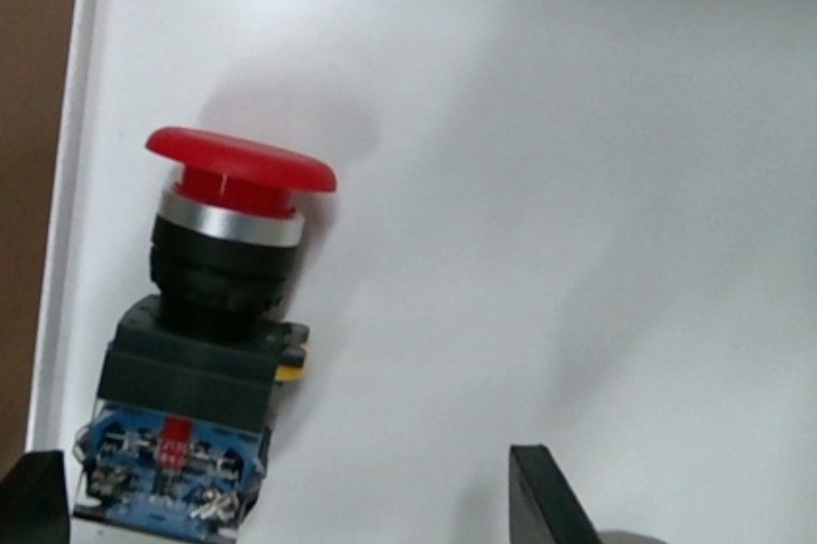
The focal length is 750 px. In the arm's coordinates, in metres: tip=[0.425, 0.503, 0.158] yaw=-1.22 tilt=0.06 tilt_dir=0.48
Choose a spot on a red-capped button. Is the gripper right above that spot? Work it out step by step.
Red-capped button: at (237, 175)
Where the gripper would land: (302, 370)
Offset right in the picture: about -0.013 m
Offset up in the picture: about 0.062 m
Picture right, in the arm's axes = (cos(yaw), sin(yaw)) = (cos(-1.22), sin(-1.22)) = (0.344, -0.939)
Picture up, in the arm's axes = (-sin(yaw), cos(yaw)) = (0.939, 0.344)
Move = offset right * picture right + offset up * picture up = -0.013 * (0.344, -0.939) + 0.062 * (0.939, 0.344) = (0.054, 0.034) m
New position = tip + move = (0.425, 0.503) + (0.054, 0.034) = (0.479, 0.537) m
Length of the move = sqrt(0.054^2 + 0.034^2) = 0.064 m
Lined up (within 0.02 m)? 0.064 >= 0.02, so no
